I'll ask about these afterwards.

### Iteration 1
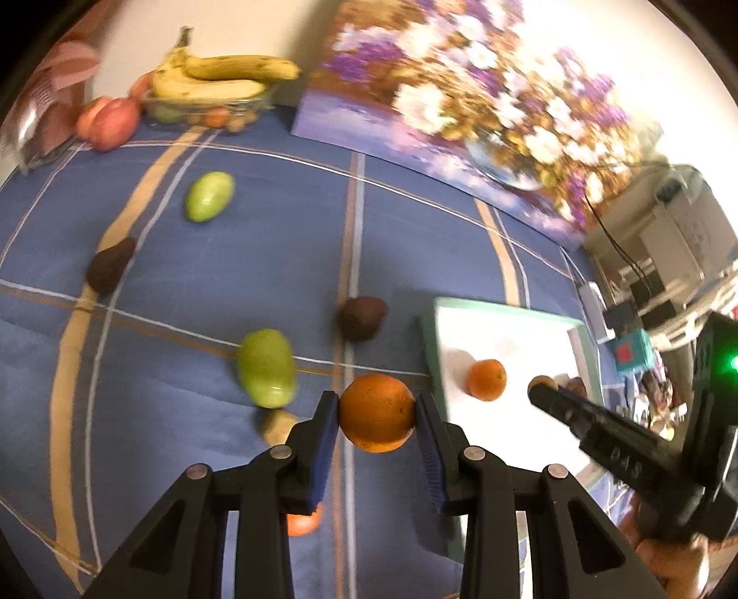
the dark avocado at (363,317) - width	1.5 inches
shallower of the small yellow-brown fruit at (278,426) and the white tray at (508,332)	The small yellow-brown fruit

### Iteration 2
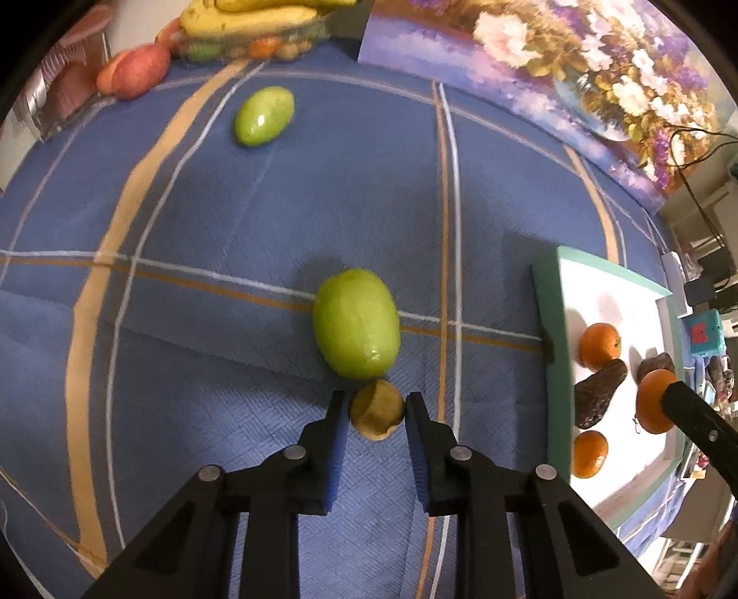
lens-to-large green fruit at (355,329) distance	4.4 inches

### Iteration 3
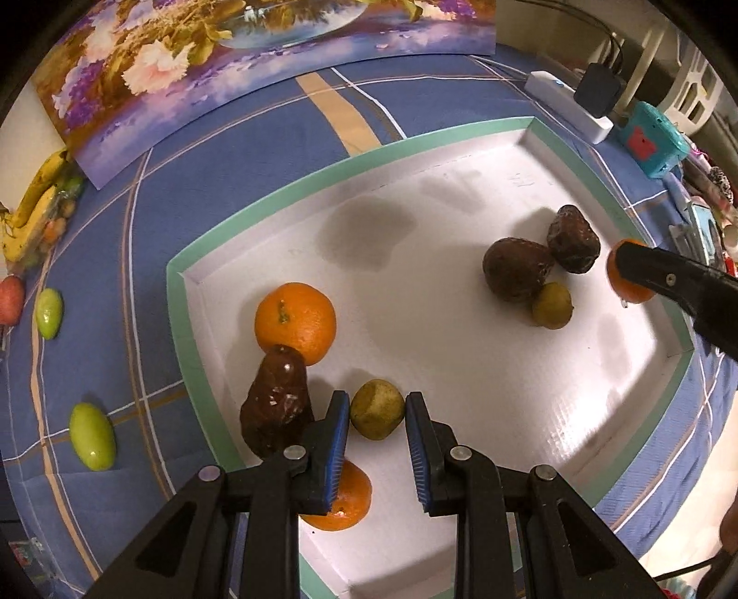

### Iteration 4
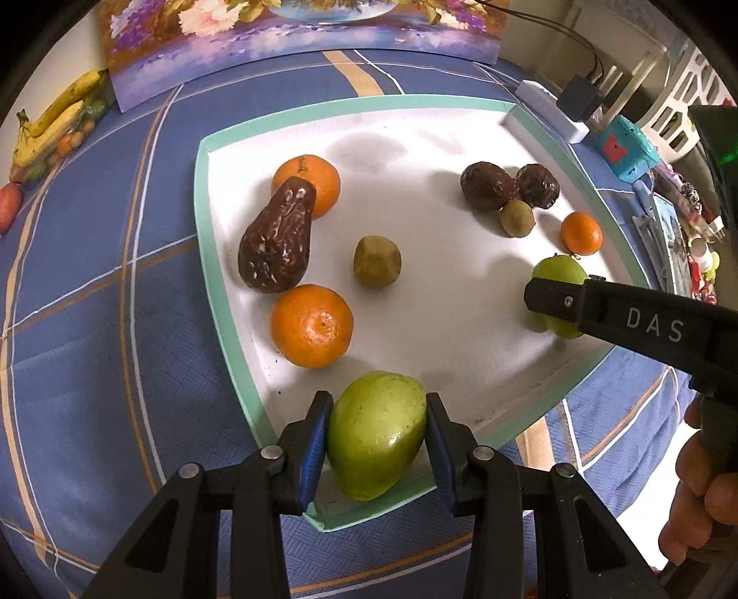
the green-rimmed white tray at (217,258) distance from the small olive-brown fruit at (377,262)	3.1 inches
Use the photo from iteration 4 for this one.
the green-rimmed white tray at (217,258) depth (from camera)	4.7 inches
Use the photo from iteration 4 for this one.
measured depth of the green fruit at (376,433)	3.5 inches
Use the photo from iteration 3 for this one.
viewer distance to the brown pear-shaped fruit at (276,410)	3.9 inches
